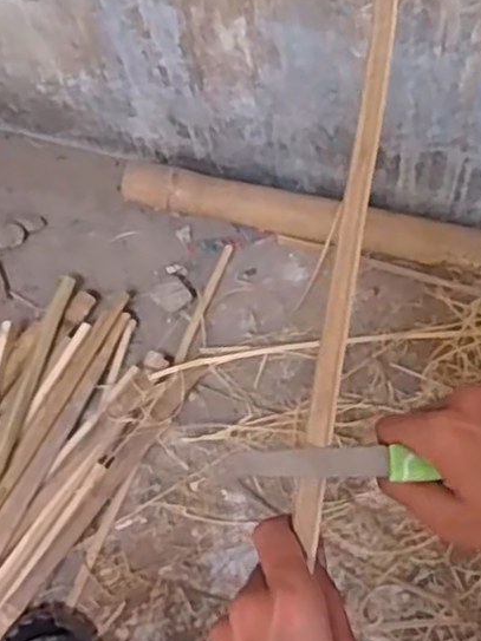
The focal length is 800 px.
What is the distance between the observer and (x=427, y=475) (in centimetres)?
43.0

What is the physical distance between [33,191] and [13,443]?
0.465m

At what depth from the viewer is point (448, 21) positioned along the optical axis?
2.894 ft

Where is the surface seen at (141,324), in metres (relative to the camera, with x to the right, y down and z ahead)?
(-0.141, 0.007, 1.173)

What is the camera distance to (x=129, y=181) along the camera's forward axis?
1254mm

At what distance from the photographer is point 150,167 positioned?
1.251 m

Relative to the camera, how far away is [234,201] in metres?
1.219

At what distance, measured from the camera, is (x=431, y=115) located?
1.017 meters

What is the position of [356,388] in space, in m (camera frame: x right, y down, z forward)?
(0.160, 0.095, 1.086)

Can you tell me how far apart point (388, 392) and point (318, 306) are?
16.6cm

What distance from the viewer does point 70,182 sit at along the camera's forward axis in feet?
4.399

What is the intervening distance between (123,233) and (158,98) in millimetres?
218

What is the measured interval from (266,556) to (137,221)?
3.055ft

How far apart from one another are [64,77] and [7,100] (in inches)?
6.19

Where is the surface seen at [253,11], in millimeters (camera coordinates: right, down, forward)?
(18, -367, 972)

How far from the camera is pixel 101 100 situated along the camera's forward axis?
1231 millimetres

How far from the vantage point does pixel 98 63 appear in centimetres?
116.1
